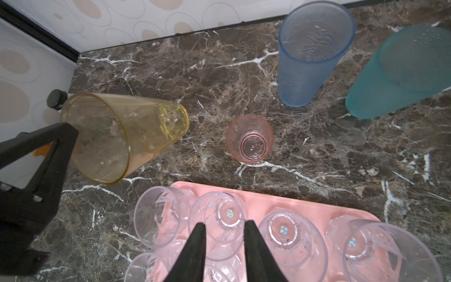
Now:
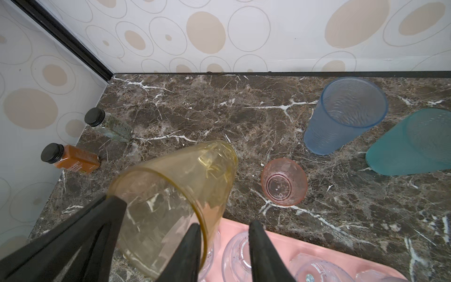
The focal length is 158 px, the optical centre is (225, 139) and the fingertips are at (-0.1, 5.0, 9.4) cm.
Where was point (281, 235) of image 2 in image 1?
[256, 193]
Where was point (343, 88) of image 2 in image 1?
[308, 19]
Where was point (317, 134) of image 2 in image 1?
[284, 81]
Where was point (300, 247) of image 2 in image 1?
[275, 202]
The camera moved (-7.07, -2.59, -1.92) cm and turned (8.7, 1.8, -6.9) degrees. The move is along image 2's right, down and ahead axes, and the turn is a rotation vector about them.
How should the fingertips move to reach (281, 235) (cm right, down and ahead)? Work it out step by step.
In image 1: (256, 193)
Lens distortion: small
Without the rotation = (256, 193) rotated by (-8.7, -1.8, 6.9) degrees = (244, 224)
Disparity in x = 244 - 281 = -37 px
Pixels from centre = 244 - 225 = 19 px
Depth = (focal length * move right - pixels from centre * move ahead) / disparity = (158 * (-7.07) - 19 * (-1.92)) / (-37) = (-1117.06 - (-36.48)) / (-37) = -1080.58 / (-37) = 29.2 cm
Right of the camera ≈ 10.4 cm
Down from the camera ≈ 16.6 cm
From the fingertips = (right, down, depth) - fingertips = (10.4, 16.6, 29.2) - (-0.1, 5.0, 9.4) = (10.5, 11.6, 19.8) cm
Between the fingers? no
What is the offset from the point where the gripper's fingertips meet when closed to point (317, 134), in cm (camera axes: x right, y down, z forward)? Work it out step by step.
In image 1: (284, 81)
Lens distortion: small
Without the rotation = (284, 81) rotated by (-8.7, -1.8, 6.9) degrees = (281, 114)
Disparity in x = 281 - 317 = -36 px
Pixels from centre = 281 - 225 = 56 px
Depth = (focal length * move right - pixels from centre * move ahead) / disparity = (158 * (-7.07) - 56 * (-1.92)) / (-36) = (-1117.06 - (-107.52)) / (-36) = -1009.54 / (-36) = 28.0 cm
Right of the camera = (x - centre x) * depth / focal length = (317 - 225) * 28.0 / 158 = 16.3 cm
Down from the camera = (y - centre y) * depth / focal length = (134 - 139) * 28.0 / 158 = -0.9 cm
From the fingertips = (right, down, depth) - fingertips = (16.3, -0.9, 28.0) - (-0.1, 5.0, 9.4) = (16.4, -5.9, 18.6) cm
Between the fingers? no
